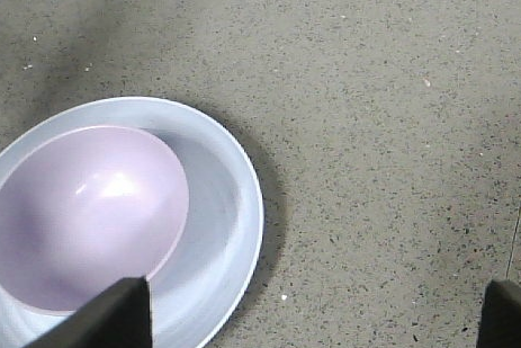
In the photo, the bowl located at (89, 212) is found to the left of the gripper.
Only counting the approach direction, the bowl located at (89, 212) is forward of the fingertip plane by 28.3 centimetres.
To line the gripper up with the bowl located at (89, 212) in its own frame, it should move 17.1 centimetres left and 10.2 centimetres down.
